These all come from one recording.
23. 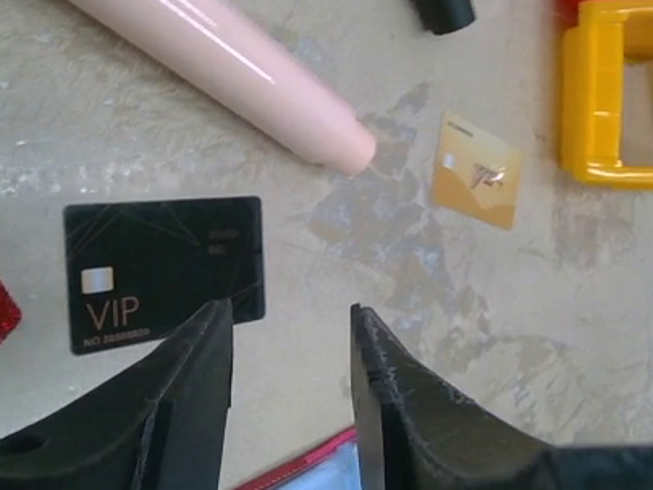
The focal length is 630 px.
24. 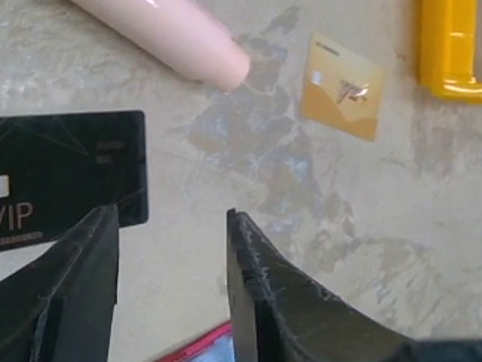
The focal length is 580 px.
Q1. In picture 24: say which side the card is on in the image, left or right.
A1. left

